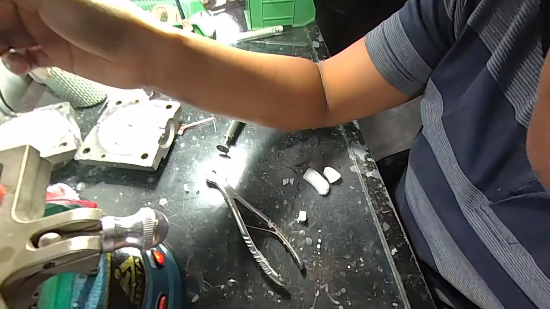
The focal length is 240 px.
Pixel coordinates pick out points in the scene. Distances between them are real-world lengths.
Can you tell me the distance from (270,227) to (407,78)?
25.2 cm

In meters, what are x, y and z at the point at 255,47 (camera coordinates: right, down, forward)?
(-0.045, -0.252, 0.571)

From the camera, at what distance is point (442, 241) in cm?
31.0

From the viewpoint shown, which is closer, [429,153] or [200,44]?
[200,44]

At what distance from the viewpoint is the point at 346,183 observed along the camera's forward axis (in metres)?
0.373

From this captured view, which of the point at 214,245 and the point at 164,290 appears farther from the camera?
the point at 214,245

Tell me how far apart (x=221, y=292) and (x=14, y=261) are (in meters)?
0.220

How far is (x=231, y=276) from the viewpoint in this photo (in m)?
0.300

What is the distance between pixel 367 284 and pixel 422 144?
18.8cm

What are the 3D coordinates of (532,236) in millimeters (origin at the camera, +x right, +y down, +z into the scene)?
(201, 64, 189)

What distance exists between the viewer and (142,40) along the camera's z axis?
0.186 m

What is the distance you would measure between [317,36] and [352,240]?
0.489 meters

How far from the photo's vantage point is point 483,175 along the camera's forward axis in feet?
0.713

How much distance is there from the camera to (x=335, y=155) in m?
0.401

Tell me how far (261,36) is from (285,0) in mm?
95

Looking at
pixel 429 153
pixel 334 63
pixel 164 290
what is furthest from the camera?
pixel 334 63

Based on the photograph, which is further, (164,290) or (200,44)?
(164,290)

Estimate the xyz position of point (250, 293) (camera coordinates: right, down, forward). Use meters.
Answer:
(-0.029, 0.168, 0.291)

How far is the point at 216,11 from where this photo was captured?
25.33 inches

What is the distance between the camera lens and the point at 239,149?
0.407 m

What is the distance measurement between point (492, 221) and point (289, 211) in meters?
0.219

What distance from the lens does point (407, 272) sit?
305 mm

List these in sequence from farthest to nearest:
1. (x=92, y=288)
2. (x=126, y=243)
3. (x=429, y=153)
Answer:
(x=429, y=153) → (x=92, y=288) → (x=126, y=243)
